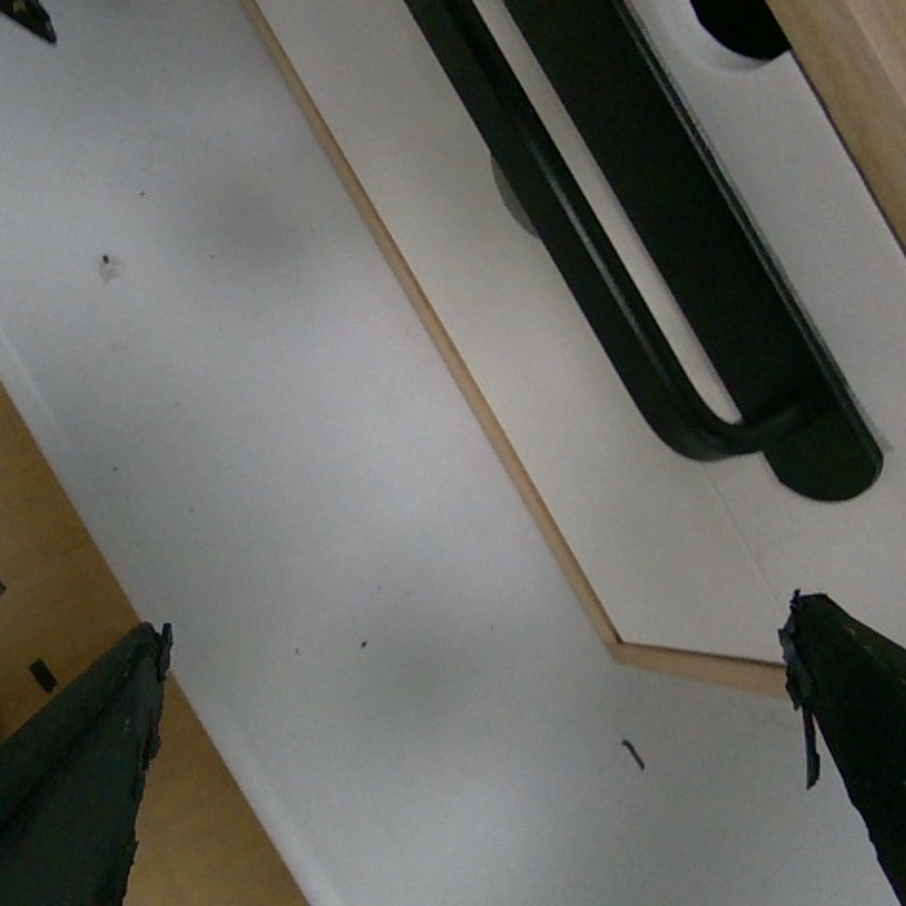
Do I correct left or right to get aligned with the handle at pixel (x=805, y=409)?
right
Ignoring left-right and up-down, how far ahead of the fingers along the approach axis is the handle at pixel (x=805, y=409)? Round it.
7 centimetres
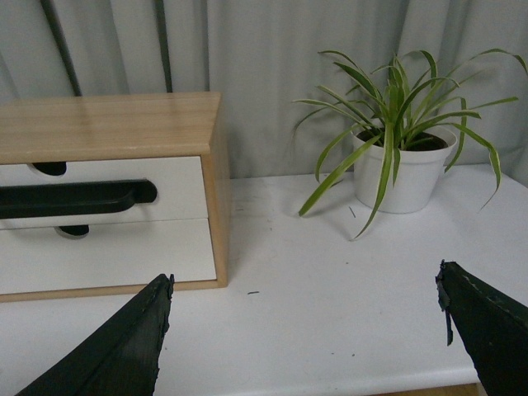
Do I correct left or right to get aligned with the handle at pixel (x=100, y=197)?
left
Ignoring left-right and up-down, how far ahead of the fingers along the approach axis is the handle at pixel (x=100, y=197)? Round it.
23 centimetres
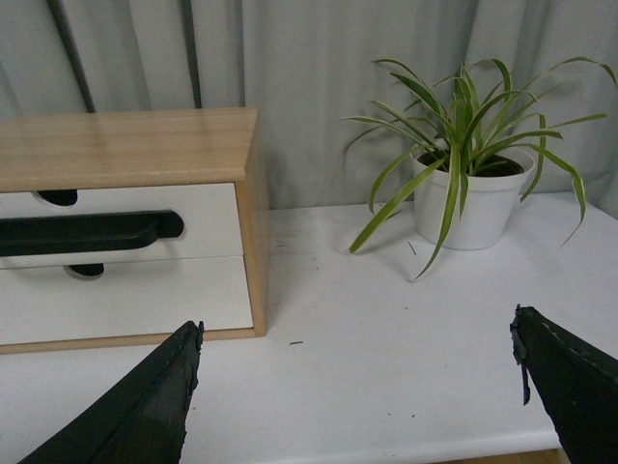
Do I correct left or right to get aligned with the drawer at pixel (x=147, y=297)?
left
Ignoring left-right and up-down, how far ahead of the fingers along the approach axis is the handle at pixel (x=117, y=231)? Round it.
22 centimetres
